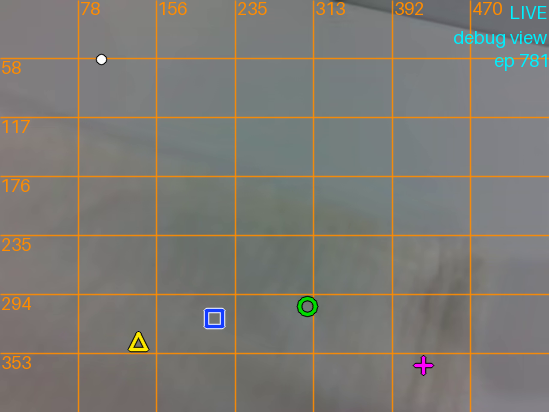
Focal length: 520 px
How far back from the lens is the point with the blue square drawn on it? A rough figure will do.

About 8 inches

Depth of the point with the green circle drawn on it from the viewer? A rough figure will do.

About 9 inches

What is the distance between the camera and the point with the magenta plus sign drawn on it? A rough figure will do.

About 8 inches

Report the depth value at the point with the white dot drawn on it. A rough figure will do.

About 12 inches

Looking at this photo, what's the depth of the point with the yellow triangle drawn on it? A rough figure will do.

About 8 inches

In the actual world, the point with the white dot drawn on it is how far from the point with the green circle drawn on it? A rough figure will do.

About 7 inches

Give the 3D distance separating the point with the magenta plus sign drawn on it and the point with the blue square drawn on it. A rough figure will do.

About 3 inches

